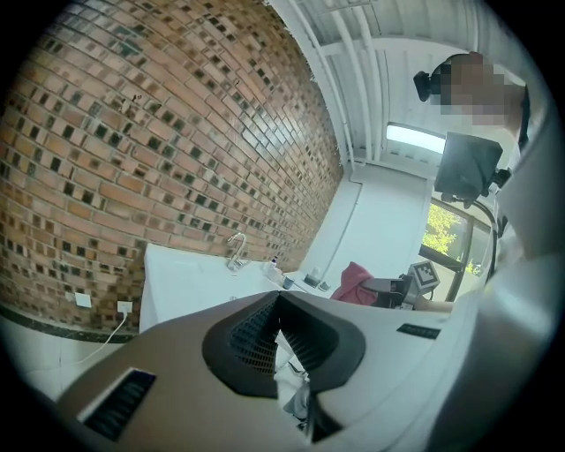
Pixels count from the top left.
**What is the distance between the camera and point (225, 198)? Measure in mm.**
Estimated at 708 millimeters.

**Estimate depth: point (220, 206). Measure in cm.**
70.1 centimeters.

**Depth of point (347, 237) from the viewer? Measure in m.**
Its depth is about 1.792 meters.

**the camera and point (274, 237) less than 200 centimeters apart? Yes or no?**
Yes.

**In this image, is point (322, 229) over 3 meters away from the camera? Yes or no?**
No.

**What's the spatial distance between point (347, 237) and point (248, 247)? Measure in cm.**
Around 145.5 centimeters.

